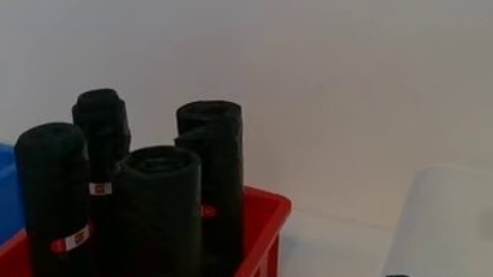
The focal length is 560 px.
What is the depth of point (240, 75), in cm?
55.1
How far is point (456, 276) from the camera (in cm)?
45.5
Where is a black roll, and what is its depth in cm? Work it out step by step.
Pixel: (52, 168)
Edges: (27, 236), (88, 229)
Apparent size = √((88 − 27)² + (236 − 229)²) = 61 px
True size ≈ 3.8 cm
Depth = focal length × true size / apparent size = 560 × 3.8 / 61 = 34.9 cm
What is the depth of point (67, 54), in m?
0.618
